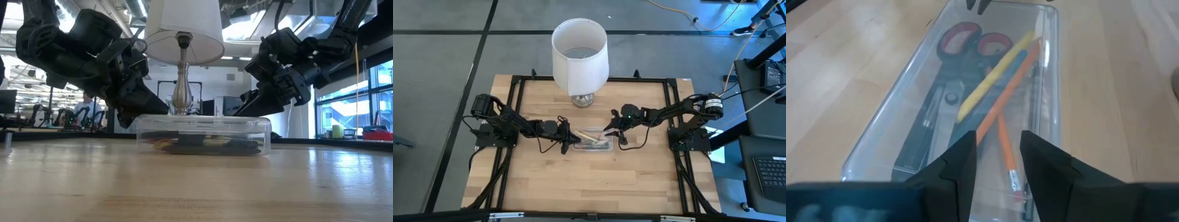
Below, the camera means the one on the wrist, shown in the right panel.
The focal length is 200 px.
Which would the camera see as farther away: the spot at pixel column 854, row 109 or the spot at pixel column 1054, row 164?
A) the spot at pixel column 1054, row 164
B) the spot at pixel column 854, row 109
B
Please identify which of the orange pencil at column 1006, row 93 and the scissors at column 962, row 45 is nearest the camera.
A) the orange pencil
B) the scissors
A
Of the yellow pen at column 991, row 76 and the spot at pixel column 1040, row 180, which one is farther from the camera?
A) the yellow pen at column 991, row 76
B) the spot at pixel column 1040, row 180
A
Of the two, the spot at pixel column 865, row 156 and the spot at pixel column 1034, row 170, which is closest to the camera?
A) the spot at pixel column 1034, row 170
B) the spot at pixel column 865, row 156
A
Does the spot at pixel column 1116, row 23 or the spot at pixel column 812, row 97 sit farther from the camera?
A) the spot at pixel column 812, row 97
B) the spot at pixel column 1116, row 23
B
What is the Euclidean distance between the orange pencil at column 1006, row 93 and the scissors at column 962, row 45?
A) 4 cm
B) 8 cm
C) 2 cm
B
